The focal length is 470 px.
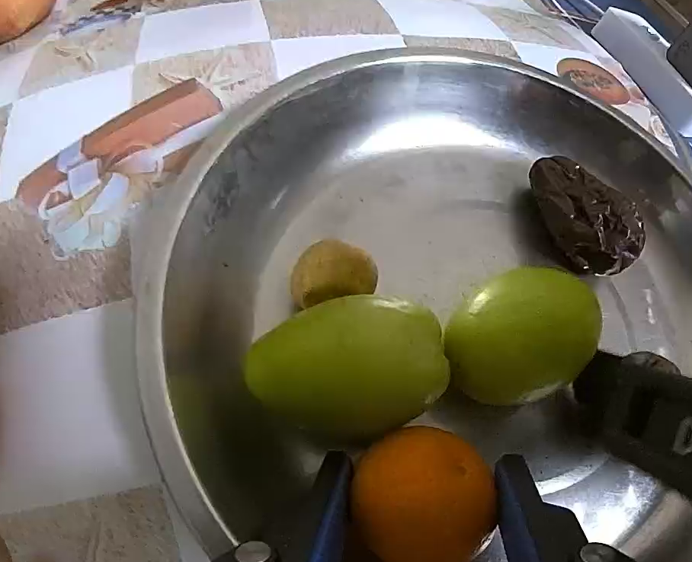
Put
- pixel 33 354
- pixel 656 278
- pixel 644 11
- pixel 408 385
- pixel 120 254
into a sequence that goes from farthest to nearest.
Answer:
pixel 644 11 > pixel 656 278 > pixel 120 254 > pixel 33 354 > pixel 408 385

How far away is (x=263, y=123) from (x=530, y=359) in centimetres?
11.1

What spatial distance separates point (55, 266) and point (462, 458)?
150 mm

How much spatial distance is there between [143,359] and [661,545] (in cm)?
17.3

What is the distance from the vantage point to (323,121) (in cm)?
16.5

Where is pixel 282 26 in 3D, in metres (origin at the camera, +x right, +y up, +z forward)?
(-0.036, 0.131, 0.214)

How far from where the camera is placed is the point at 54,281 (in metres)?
0.145

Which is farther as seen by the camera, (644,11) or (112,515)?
(644,11)

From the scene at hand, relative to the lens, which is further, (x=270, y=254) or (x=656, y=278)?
(x=656, y=278)

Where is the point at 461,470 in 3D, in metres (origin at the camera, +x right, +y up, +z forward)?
(0.026, -0.043, 0.097)

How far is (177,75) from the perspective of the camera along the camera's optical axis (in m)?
0.189

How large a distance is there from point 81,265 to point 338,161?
0.334 feet

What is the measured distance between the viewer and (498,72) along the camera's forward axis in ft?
0.591

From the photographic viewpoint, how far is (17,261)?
14.7cm

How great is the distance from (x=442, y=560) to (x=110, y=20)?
0.299 metres

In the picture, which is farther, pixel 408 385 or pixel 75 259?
pixel 75 259

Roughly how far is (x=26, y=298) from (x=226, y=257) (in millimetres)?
80

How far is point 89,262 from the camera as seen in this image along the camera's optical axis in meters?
0.150

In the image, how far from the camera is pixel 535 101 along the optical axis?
185mm

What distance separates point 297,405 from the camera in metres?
0.112

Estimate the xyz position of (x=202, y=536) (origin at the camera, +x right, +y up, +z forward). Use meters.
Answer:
(-0.033, -0.053, 0.087)

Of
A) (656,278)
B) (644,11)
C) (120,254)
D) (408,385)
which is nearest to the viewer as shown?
(408,385)

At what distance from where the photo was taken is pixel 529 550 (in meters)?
0.070
